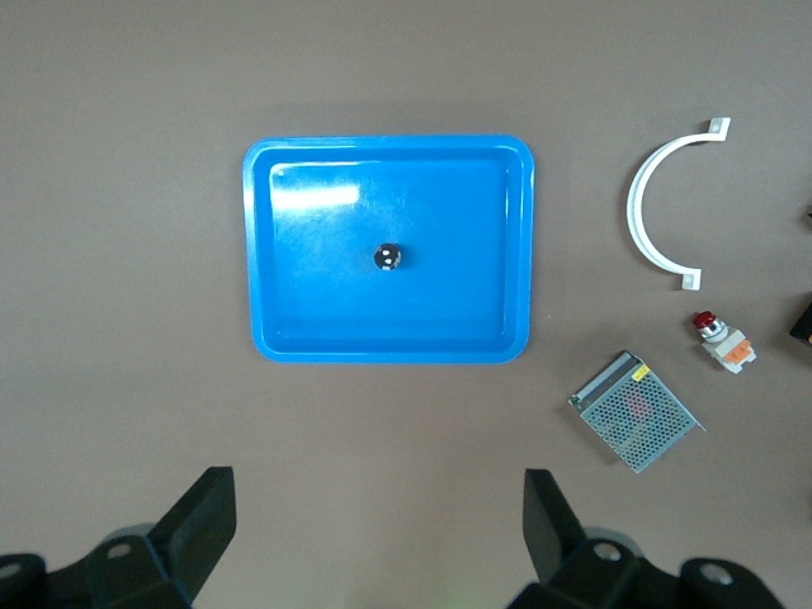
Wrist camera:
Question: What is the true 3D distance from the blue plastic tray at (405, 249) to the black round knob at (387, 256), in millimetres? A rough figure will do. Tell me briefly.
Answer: Approximately 54 mm.

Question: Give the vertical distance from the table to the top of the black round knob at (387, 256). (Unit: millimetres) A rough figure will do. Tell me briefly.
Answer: Its top is 52 mm up.

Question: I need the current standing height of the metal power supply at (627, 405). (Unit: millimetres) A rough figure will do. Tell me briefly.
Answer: Its top is 38 mm up.

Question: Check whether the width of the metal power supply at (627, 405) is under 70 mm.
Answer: no

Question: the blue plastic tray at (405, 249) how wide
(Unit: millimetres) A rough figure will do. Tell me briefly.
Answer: 333 mm wide.

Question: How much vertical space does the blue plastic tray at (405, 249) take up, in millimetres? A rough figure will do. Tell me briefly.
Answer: Its top is 32 mm up.

